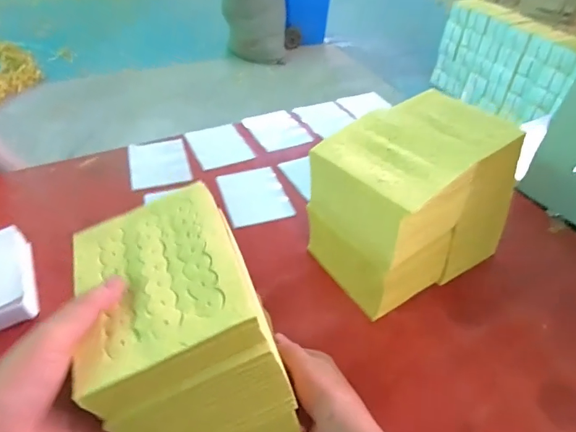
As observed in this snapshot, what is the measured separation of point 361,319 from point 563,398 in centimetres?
24.2

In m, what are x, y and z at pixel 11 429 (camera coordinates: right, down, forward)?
(-0.158, 0.122, 0.242)

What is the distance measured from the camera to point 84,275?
0.34m

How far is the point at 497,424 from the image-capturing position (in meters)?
0.47

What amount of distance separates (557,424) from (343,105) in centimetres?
76.8

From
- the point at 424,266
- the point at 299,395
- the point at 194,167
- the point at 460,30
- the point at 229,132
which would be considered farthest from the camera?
the point at 460,30

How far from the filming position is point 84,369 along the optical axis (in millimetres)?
275

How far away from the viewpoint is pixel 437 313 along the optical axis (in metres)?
0.58

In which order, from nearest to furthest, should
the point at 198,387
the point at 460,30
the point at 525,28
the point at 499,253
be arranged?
1. the point at 198,387
2. the point at 499,253
3. the point at 525,28
4. the point at 460,30

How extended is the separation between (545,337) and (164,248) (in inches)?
19.54

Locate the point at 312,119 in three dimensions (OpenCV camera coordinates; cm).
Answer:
(5.6, -22.1, 97.1)

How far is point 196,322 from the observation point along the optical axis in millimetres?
285

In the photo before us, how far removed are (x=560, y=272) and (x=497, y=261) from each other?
8.6cm

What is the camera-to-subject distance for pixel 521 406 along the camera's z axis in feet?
1.59

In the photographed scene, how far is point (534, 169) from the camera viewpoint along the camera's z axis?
2.453ft

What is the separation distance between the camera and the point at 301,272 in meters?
0.64

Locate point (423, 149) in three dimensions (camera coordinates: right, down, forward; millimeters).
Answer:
(161, -79, 504)

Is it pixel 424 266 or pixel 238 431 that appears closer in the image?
pixel 238 431

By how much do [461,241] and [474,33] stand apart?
7.721 feet

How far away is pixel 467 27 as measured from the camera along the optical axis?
98.28 inches

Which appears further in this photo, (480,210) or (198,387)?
(480,210)
